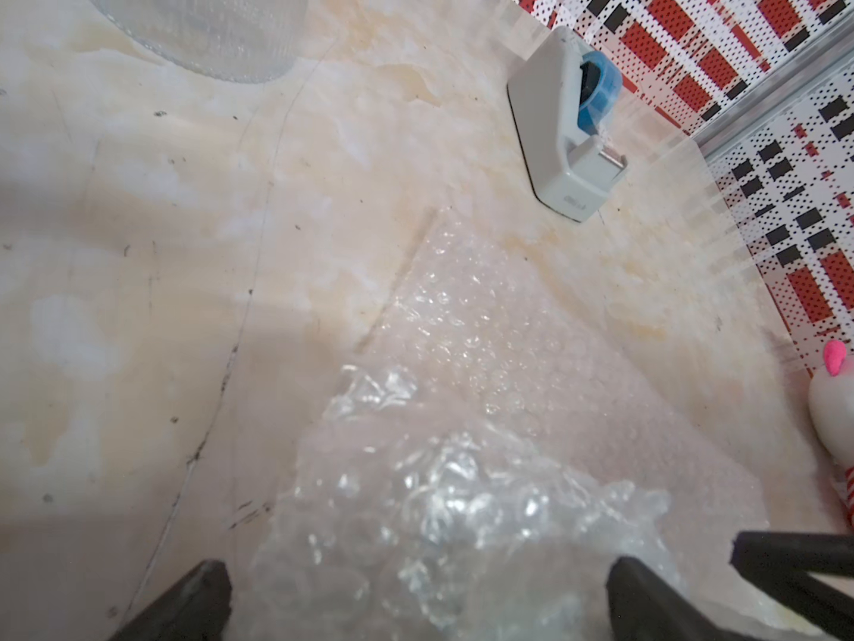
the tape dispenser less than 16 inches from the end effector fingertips yep
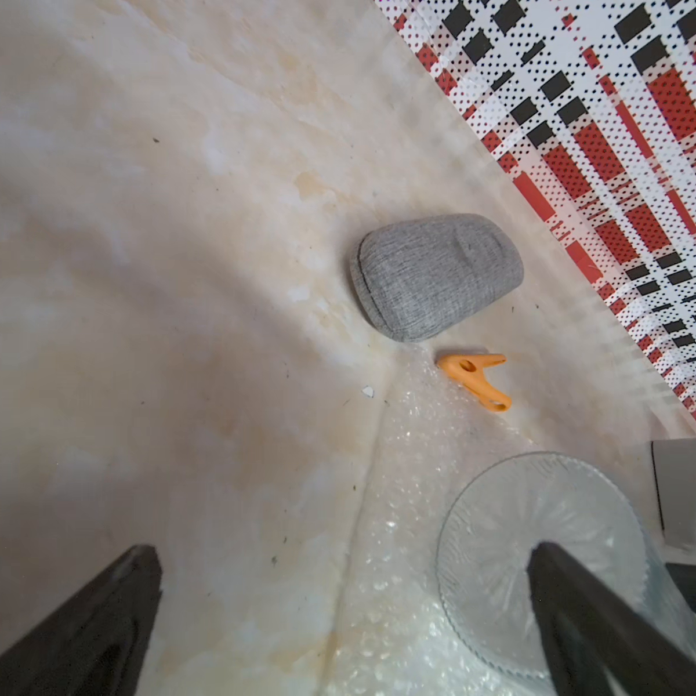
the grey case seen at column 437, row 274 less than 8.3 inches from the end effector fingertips yep
